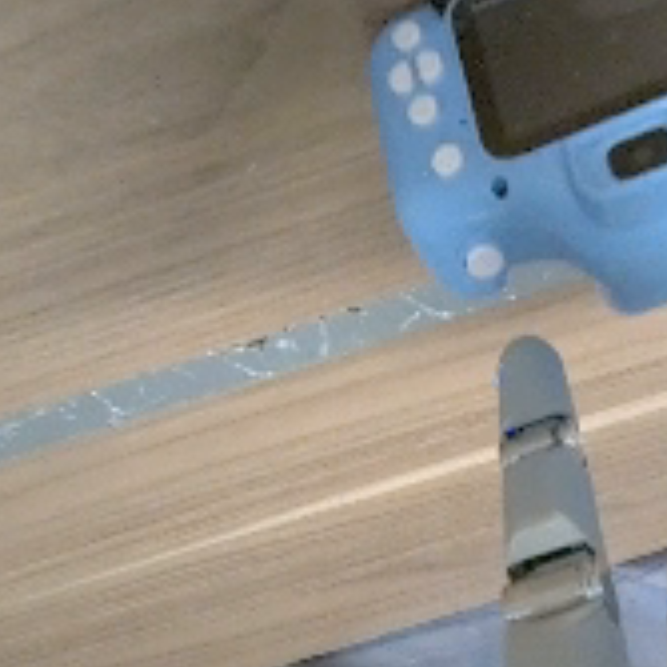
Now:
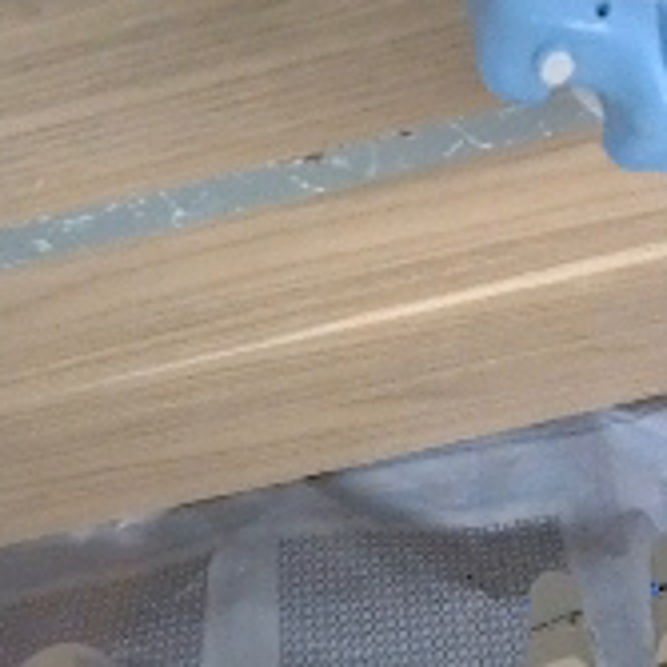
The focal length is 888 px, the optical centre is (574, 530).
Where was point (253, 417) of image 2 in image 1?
[231, 608]
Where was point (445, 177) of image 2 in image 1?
[405, 351]
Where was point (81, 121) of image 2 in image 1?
out of view
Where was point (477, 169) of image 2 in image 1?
[439, 340]
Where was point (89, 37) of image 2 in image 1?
out of view
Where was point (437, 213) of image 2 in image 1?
[401, 388]
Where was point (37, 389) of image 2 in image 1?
out of view
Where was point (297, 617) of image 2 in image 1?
out of view
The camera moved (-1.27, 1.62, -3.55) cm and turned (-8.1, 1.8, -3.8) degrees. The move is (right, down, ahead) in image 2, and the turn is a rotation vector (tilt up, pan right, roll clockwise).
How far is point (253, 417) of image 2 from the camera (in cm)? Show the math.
In image 1: (231, 608)
Lens distortion: small, but non-square pixels can throw off triangulation
Depth ≈ 44.7 cm
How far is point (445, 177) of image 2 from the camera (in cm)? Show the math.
In image 1: (405, 351)
Lens distortion: small, but non-square pixels can throw off triangulation
Depth ≈ 29.8 cm
